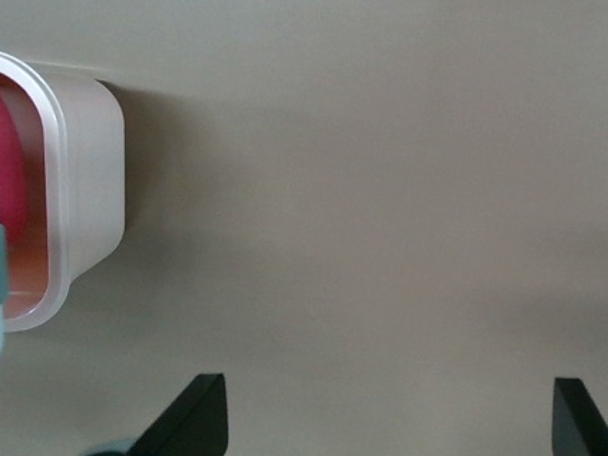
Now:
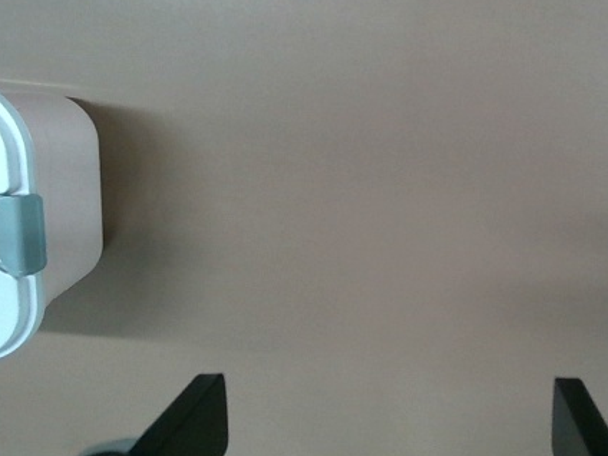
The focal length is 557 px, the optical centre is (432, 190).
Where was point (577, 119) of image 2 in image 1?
[599, 114]
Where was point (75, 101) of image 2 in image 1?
[104, 84]
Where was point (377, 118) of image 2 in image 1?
[400, 108]
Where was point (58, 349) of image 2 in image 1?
[76, 330]
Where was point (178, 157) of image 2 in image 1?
[202, 142]
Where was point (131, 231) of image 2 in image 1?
[152, 215]
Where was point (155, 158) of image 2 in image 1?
[179, 143]
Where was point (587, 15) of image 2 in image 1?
out of view
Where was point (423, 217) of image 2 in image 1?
[443, 208]
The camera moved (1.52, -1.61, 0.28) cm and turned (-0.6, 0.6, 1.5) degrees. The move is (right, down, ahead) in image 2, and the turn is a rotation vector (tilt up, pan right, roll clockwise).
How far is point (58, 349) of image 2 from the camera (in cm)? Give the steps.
Same point in image 1: (76, 330)
Lens distortion: small
Corrected for the turn = (76, 330) rotated by (0.6, -0.6, -1.5) degrees = (72, 334)
Disparity in y = 334 - 349 = -15 px
Pixels from centre = 334 - 190 = 144 px
Depth = (focal length × move down - pixels from centre × move ahead) / disparity = (557 × (-1.61) - 144 × 0.28) / (-15) = (-896.77 - 40.32) / (-15) = -937.09 / (-15) = 62.5 cm
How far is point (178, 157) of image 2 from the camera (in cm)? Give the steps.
Same point in image 1: (202, 142)
Lens distortion: small
Corrected for the turn = (202, 142) rotated by (0.6, -0.6, -1.5) degrees = (194, 142)
Disparity in x = 194 - 178 = 16 px
Pixels from centre = 194 - 432 = -238 px
Depth = (focal length × move right - pixels from centre × move ahead) / disparity = (557 × 1.52 - (-238) × 0.28) / 16 = (846.64 - (-66.64)) / 16 = 913.28 / 16 = 57.1 cm
